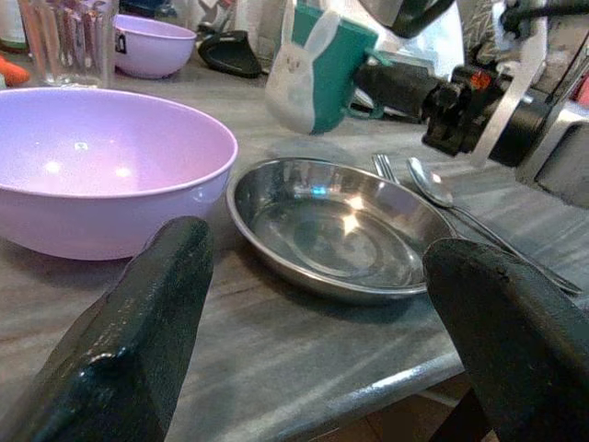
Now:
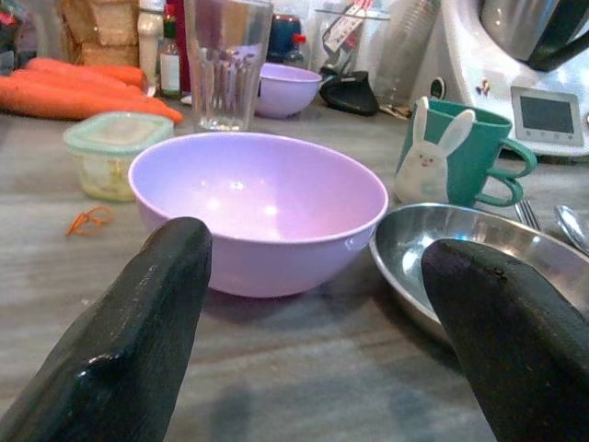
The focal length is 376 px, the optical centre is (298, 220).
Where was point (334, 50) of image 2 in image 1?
[210, 6]
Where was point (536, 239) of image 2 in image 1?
[381, 185]
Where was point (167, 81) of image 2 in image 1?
[7, 31]
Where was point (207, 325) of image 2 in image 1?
[48, 295]
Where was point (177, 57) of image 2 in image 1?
[15, 1]
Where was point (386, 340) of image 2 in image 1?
[243, 288]
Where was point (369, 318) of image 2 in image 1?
[229, 270]
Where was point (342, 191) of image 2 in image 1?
[200, 148]
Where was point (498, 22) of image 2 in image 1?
out of view
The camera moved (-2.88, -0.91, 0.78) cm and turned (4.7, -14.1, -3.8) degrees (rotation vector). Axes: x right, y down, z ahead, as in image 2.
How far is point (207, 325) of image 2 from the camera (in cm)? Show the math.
In image 1: (48, 295)
Lens distortion: small
With the camera's turn undone = (48, 295) rotated by (-4.7, 14.1, 3.8) degrees = (157, 304)
Parallax in x = 157 - 207 = -50 px
Pixels from centre = 157 - 298 = -141 px
Depth = (focal length * move right - pixels from centre * move ahead) / parallax = (376 * (-2.88) - (-141) * 0.78) / (-50) = (-1082.88 - (-109.98)) / (-50) = -972.9 / (-50) = 19.5 cm
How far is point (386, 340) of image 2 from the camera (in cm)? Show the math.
In image 1: (243, 288)
Lens distortion: small
With the camera's turn undone = (243, 288) rotated by (-4.7, 14.1, 3.8) degrees = (330, 319)
Parallax in x = 330 - 386 = -56 px
Pixels from centre = 330 - 298 = 32 px
Depth = (focal length * move right - pixels from centre * move ahead) / parallax = (376 * (-2.88) - 32 * 0.78) / (-56) = (-1082.88 - 24.96) / (-56) = -1107.84 / (-56) = 19.8 cm
